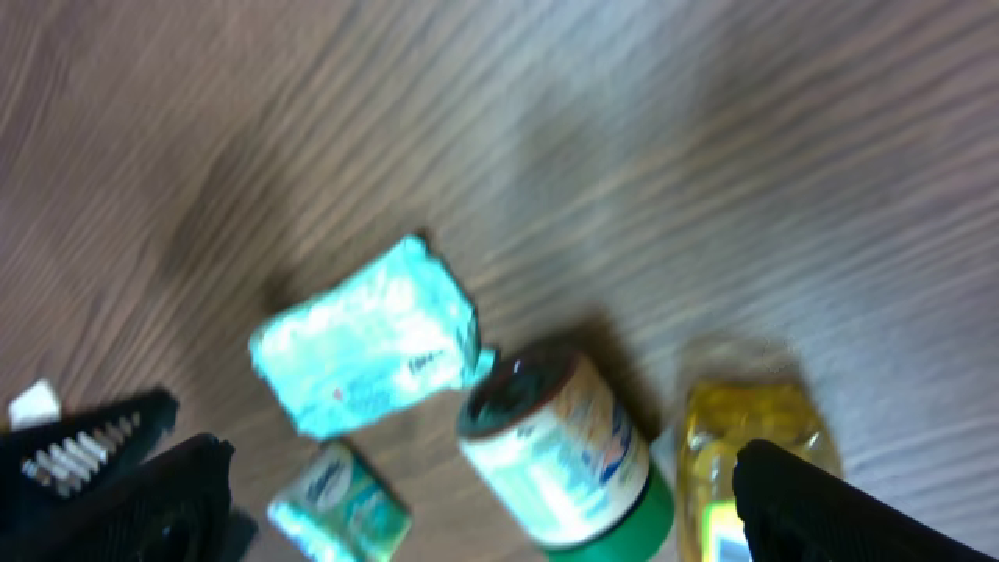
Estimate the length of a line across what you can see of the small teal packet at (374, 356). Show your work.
Actual size ≈ 7.0 cm
Edges: (334, 289), (405, 407)
Size in the image = √((405 - 334)² + (407 - 289)²) = 138 px
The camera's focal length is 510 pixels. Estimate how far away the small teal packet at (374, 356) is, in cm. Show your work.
Depth = focal length × actual size / size in the image = 510 × 7.0 / 138 = 25.9 cm
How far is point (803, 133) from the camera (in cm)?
18.2
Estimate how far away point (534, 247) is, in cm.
22.8
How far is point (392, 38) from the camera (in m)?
0.208
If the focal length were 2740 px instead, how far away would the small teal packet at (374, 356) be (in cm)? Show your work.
Depth = focal length × actual size / size in the image = 2740 × 7.0 / 138 = 139.0 cm
